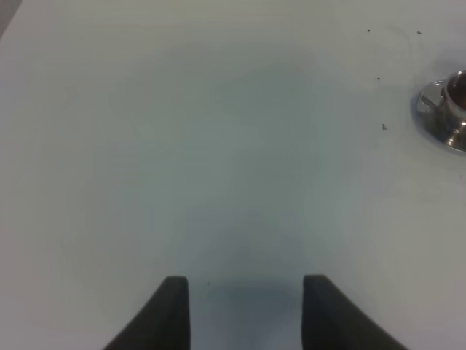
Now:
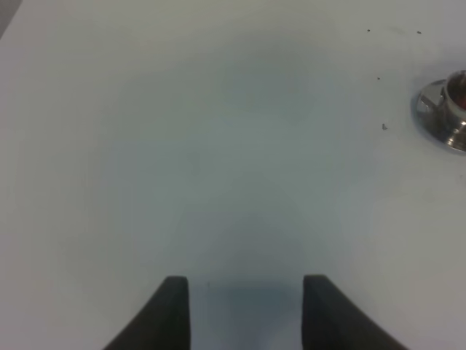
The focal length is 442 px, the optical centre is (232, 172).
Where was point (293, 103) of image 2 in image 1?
[293, 103]
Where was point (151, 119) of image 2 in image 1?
[151, 119]
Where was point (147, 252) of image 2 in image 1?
[146, 252]
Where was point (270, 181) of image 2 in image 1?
[270, 181]
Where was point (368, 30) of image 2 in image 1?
[368, 30]
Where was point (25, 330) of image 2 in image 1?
[25, 330]
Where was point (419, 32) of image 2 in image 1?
[419, 32]
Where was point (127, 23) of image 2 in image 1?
[128, 24]
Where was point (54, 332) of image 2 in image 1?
[53, 331]
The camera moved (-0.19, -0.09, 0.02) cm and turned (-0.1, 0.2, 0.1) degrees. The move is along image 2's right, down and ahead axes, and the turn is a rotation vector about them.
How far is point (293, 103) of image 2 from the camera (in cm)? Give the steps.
Same point in image 1: (293, 103)
Lens distortion: small
With the camera's turn undone = (293, 103) rotated by (0.1, -0.2, -0.1) degrees = (291, 102)
Shift in x = 291 − 293 = -2 px, too small to triangulate
Depth ≈ 50.0 cm
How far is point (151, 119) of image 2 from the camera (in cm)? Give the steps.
Same point in image 1: (151, 119)
Lens distortion: small
With the camera's turn undone = (151, 119) rotated by (0.1, -0.2, -0.1) degrees = (149, 118)
Shift in x = 149 − 151 = -2 px, too small to triangulate
Depth ≈ 49.3 cm
